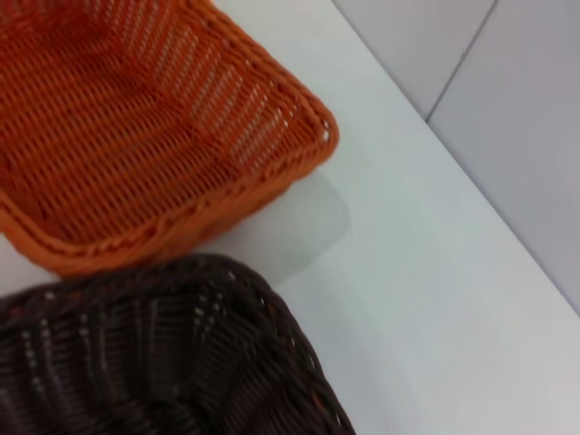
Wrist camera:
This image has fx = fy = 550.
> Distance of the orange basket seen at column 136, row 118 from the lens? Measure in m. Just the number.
0.411
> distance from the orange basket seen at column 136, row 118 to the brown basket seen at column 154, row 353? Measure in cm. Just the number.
19.8
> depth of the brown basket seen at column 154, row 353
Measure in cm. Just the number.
28.3
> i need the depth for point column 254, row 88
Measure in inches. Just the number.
14.9
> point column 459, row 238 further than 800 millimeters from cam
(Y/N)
N.
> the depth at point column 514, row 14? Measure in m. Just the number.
0.414
